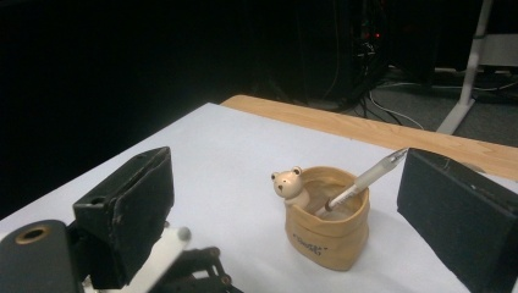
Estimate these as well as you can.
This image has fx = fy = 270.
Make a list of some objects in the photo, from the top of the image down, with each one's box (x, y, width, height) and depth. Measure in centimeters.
1. white pen: [315, 148, 93, 69]; 21.2 cm
2. brown bear pen holder: [272, 166, 98, 105]; 23.3 cm

